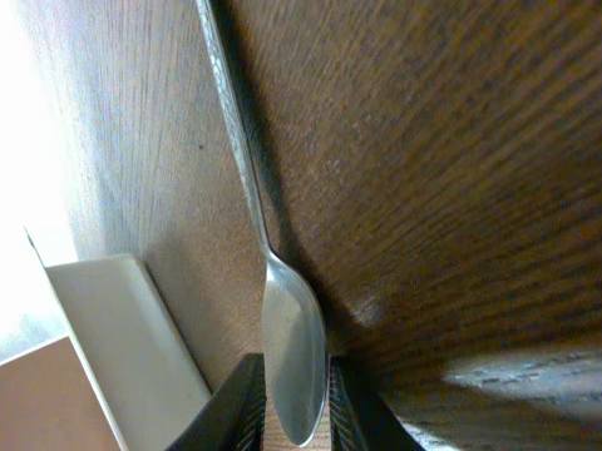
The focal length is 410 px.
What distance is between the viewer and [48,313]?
3.079ft

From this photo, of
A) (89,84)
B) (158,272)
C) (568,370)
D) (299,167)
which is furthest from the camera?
(158,272)

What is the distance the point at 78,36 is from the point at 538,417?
0.708 feet

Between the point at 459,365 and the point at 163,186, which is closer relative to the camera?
the point at 459,365

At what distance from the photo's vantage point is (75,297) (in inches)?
7.63

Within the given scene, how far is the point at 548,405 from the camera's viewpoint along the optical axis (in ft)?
0.184

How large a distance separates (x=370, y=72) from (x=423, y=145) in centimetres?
1.4

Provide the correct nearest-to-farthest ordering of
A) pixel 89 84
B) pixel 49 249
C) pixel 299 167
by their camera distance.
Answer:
pixel 299 167
pixel 89 84
pixel 49 249

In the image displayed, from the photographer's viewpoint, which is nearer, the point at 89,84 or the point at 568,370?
the point at 568,370

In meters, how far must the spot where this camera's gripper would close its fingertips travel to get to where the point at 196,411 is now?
0.137

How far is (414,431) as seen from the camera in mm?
84

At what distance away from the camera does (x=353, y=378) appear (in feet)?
0.257

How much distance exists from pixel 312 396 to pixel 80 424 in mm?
1157

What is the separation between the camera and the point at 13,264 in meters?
0.706

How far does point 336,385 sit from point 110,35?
143 mm

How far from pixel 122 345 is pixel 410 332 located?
0.551 feet

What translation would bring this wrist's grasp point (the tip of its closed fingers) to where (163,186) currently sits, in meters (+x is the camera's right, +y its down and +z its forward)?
(-0.053, -0.050, 0.065)

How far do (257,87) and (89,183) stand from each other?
267 mm

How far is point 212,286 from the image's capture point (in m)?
0.155

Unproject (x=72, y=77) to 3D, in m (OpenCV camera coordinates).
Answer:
(-0.128, -0.083, 0.224)

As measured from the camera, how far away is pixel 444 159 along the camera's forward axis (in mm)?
55

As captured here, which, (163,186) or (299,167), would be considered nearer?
(299,167)

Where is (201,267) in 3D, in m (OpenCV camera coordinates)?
(-0.039, 0.016, 0.158)

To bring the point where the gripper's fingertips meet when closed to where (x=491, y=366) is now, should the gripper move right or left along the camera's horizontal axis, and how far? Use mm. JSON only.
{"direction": "right", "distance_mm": 30}

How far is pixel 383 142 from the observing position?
0.207 feet

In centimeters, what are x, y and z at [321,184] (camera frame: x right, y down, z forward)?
(0.4, -0.8, 7.9)

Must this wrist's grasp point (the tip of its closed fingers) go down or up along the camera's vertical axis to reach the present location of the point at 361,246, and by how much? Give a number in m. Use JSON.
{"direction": "up", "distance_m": 0.031}
